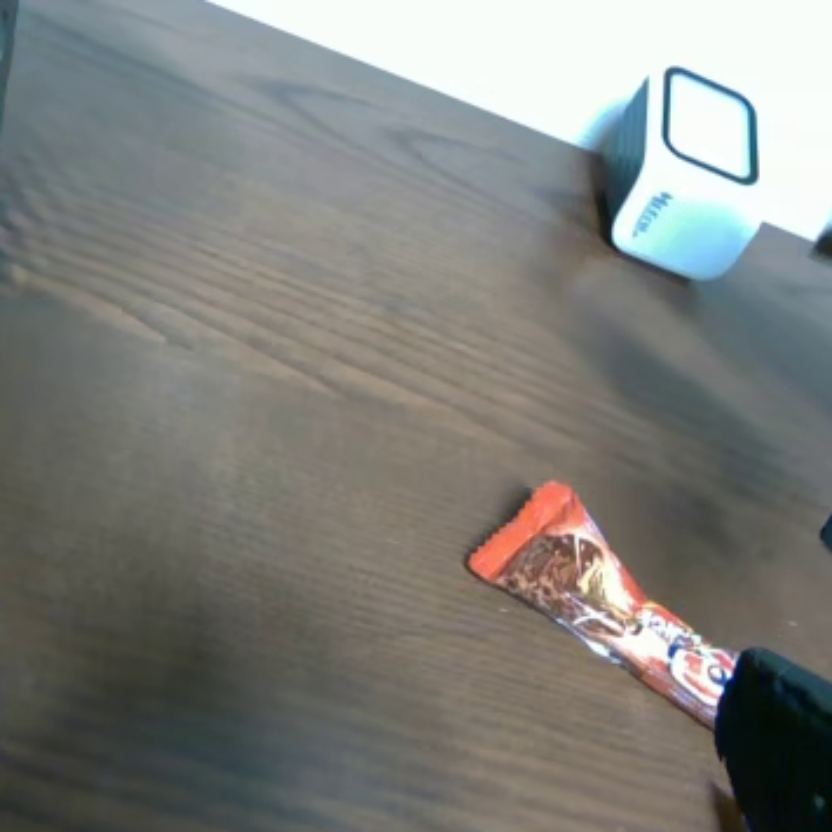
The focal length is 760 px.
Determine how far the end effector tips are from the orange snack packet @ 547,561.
around 21.2 cm
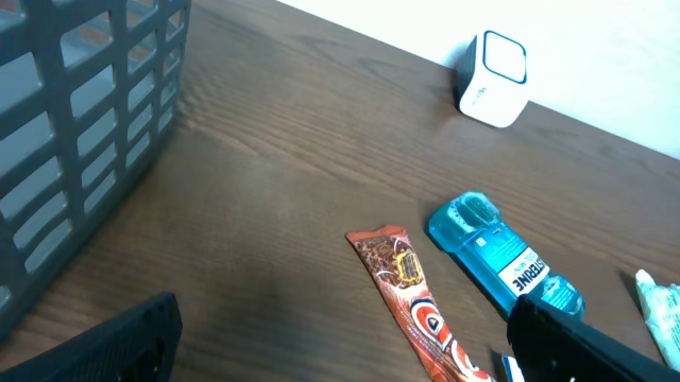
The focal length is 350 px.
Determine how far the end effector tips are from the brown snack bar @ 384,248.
around 17.4 cm
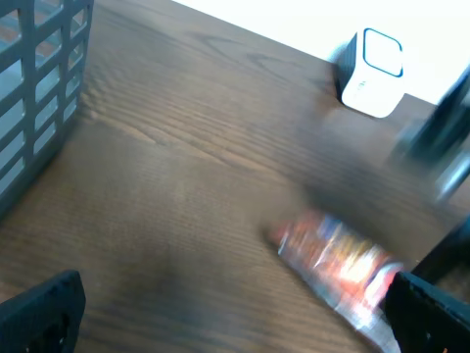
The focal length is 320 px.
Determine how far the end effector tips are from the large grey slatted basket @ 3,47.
around 13.0 cm
